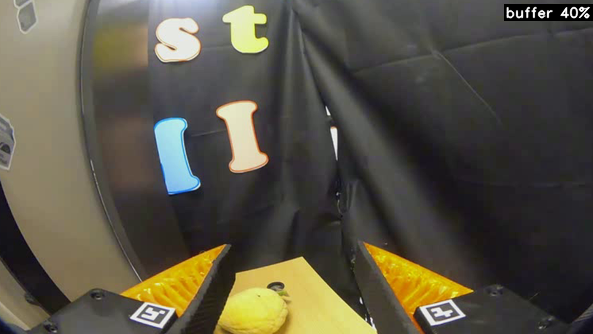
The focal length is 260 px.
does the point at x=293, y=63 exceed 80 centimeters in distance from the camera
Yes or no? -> yes
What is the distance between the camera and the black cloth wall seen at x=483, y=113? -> 43.5 centimeters
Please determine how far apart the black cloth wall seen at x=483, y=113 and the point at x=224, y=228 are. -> 96.6 centimeters
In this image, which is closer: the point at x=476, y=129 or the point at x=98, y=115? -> the point at x=98, y=115
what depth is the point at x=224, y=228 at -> 96.2 centimeters
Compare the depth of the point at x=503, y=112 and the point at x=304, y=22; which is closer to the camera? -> the point at x=503, y=112
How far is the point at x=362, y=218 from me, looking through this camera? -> 93.6 centimeters
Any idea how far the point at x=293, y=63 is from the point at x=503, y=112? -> 88.0 centimeters
